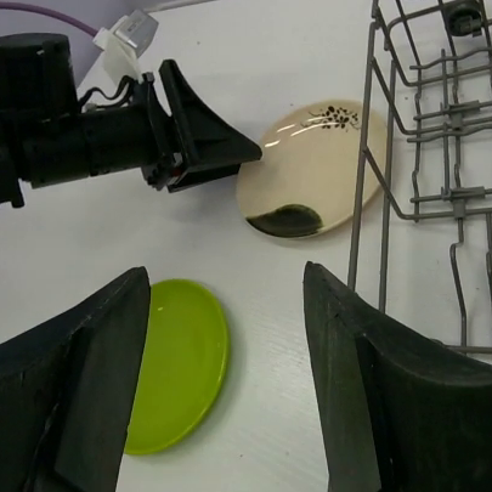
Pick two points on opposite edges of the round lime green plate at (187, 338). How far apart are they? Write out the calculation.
True size ≈ 13.2 cm
Edge pixels: (169, 446), (197, 284)
Apparent size = sqrt((197 - 169)^2 + (446 - 284)^2) = 164 px
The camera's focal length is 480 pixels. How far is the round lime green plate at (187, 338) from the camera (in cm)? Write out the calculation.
Distance from the camera = focal length * true size / apparent size = 480 * 13.2 / 164 = 38.6 cm
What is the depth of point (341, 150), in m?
0.439
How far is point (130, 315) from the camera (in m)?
0.121
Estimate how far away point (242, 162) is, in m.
0.443
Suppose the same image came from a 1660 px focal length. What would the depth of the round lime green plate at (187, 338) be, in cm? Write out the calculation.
Distance from the camera = focal length * true size / apparent size = 1660 * 13.2 / 164 = 133.6 cm
